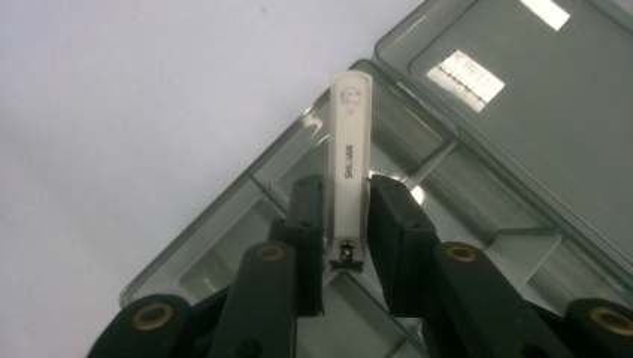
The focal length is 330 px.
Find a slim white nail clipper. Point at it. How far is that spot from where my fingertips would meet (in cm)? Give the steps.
Where the fingertips would meet: at (341, 197), depth ≈ 11.2 cm
Slim white nail clipper: at (350, 88), depth ≈ 8.5 cm
Forward = object depth - fingertip depth = 8.5 - 11.2 = -2.7 cm
Right of the fingertips ≈ 0.0 cm
Down from the fingertips ≈ -3.0 cm
Total distance = sqrt(forward^2 + right^2 + down^2) = sqrt((-2.7)^2 + 0.0^2 + (-3.0)^2) = 4.0 cm
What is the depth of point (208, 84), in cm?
17.2
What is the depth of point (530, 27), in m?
0.167
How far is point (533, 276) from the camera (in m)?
0.151
